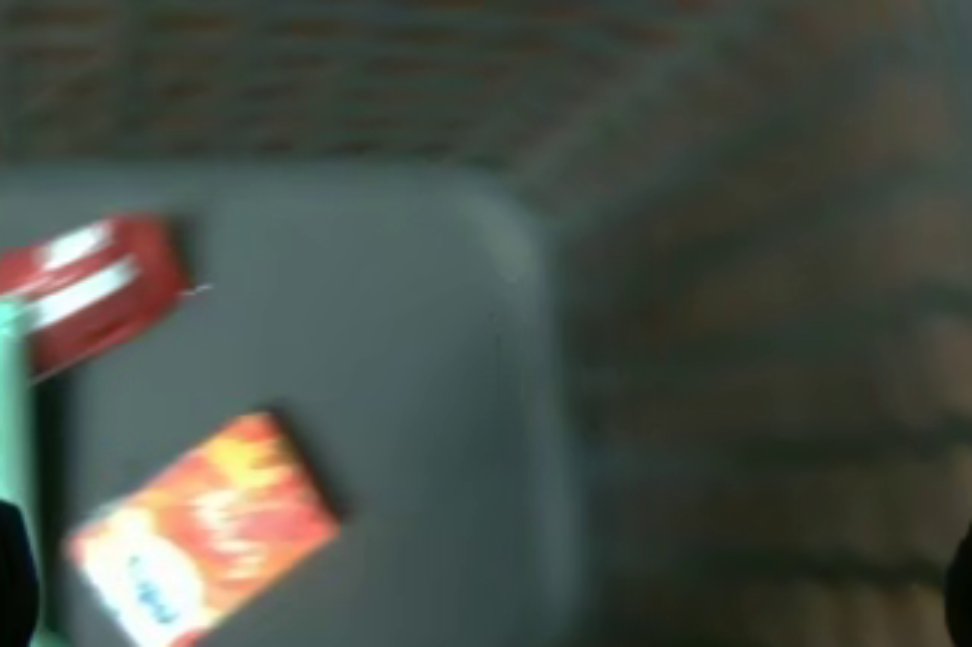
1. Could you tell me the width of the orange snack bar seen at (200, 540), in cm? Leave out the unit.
5.4
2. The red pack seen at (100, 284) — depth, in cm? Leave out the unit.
36.3
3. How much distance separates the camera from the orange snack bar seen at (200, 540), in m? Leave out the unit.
0.353
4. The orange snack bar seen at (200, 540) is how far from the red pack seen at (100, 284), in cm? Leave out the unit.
10.1
